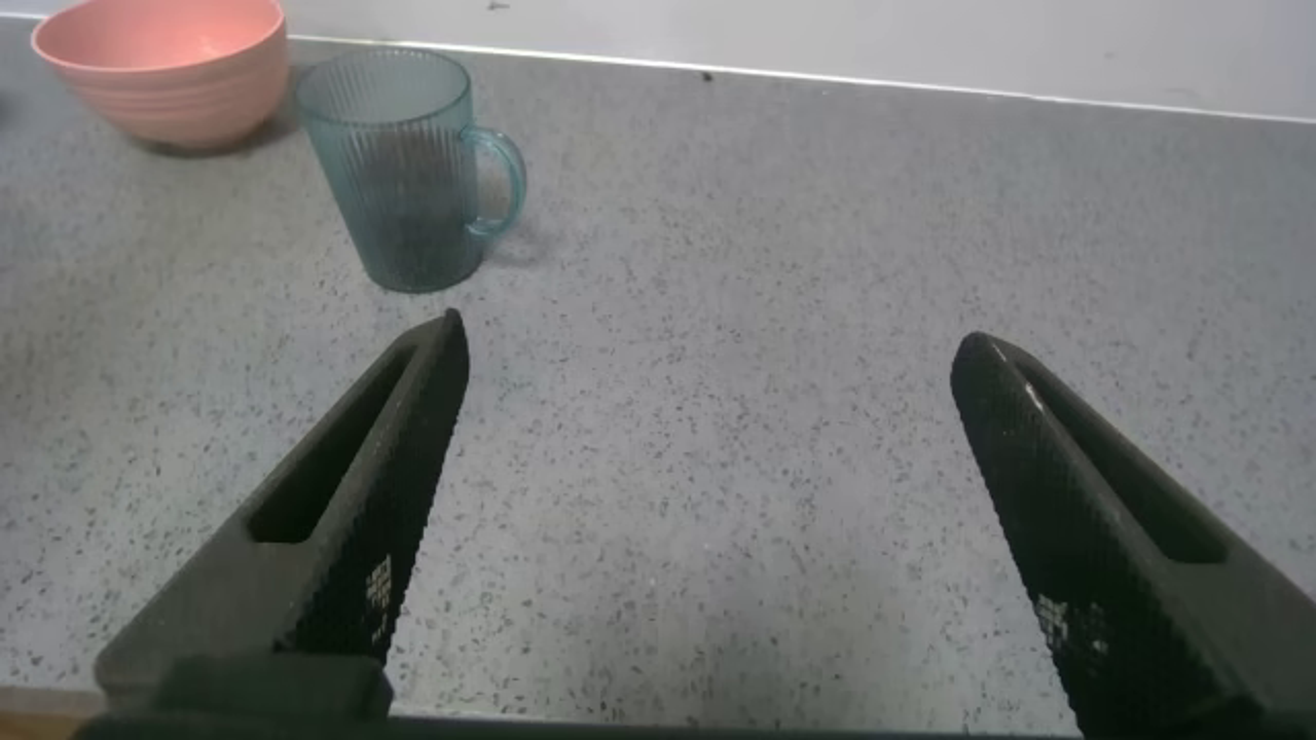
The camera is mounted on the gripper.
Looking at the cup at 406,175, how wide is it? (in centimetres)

Around 9.0 centimetres

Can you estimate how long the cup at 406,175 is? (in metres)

Around 0.133 metres

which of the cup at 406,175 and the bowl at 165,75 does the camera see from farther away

The bowl

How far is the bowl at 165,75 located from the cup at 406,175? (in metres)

Around 0.211 metres

